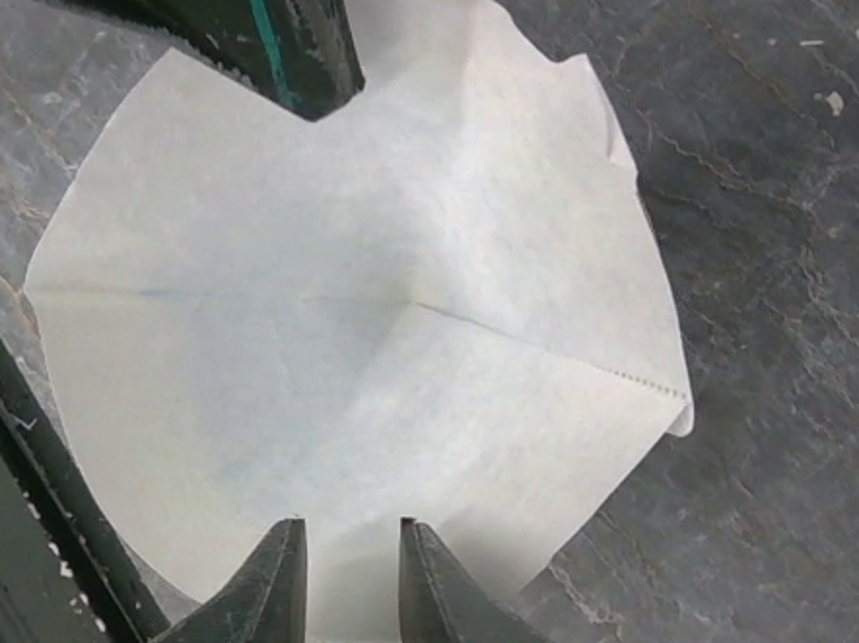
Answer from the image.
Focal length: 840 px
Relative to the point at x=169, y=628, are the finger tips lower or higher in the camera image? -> higher
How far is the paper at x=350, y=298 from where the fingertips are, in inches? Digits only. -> 2
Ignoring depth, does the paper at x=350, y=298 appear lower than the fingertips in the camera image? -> no
